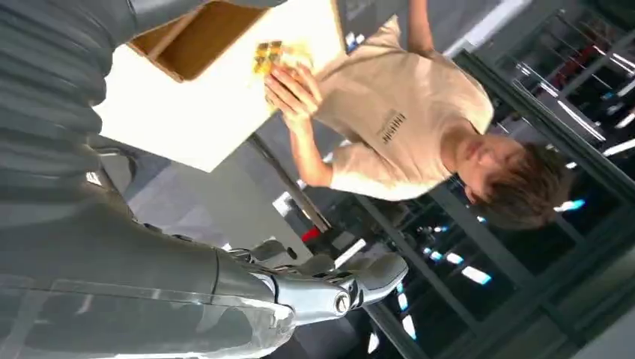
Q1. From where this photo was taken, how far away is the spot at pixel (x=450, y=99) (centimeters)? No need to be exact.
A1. 82 centimeters

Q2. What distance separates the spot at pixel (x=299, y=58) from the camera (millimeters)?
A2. 573 millimeters

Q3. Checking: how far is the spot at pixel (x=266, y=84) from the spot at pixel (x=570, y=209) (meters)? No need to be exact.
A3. 3.69 meters

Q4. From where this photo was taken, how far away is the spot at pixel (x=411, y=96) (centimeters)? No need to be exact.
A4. 83 centimeters

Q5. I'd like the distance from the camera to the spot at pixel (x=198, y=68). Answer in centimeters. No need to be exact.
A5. 27 centimeters

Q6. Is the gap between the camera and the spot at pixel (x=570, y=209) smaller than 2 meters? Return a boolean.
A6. false

